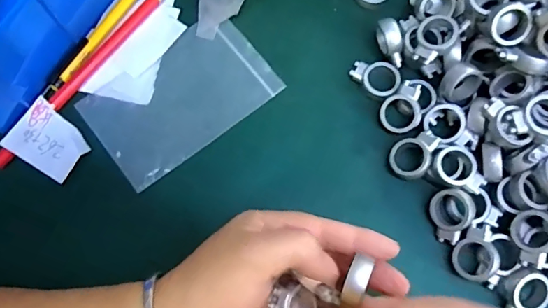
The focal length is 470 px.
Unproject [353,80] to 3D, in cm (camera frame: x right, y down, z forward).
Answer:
(5.6, -5.1, 33.3)

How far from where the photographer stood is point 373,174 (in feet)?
1.033

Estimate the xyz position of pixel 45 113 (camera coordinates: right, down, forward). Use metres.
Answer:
(-0.155, -0.027, 0.322)

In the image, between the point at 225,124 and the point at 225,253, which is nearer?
the point at 225,253

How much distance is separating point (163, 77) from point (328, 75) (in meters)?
0.117

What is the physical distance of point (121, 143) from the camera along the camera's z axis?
32.3cm

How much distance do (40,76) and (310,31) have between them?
19.5cm

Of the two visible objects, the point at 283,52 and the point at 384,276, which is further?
the point at 283,52

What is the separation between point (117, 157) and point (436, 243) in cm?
21.8

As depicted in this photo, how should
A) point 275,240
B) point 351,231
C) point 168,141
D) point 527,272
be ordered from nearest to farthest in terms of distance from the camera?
point 275,240
point 351,231
point 527,272
point 168,141

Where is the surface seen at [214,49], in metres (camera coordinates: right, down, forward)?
(-0.043, -0.076, 0.343)

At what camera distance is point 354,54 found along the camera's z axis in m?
0.341

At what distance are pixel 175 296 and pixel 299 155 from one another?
130mm

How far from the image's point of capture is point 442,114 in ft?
1.061

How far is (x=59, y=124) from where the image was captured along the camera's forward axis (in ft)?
1.053

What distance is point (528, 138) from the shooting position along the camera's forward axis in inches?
11.44

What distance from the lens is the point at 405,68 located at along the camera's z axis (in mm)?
334

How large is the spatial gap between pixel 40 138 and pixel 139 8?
4.54 inches

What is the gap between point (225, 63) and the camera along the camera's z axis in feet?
1.112

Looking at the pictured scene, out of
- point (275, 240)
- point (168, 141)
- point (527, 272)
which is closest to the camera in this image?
point (275, 240)

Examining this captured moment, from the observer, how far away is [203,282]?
0.231 m

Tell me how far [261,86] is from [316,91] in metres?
0.040
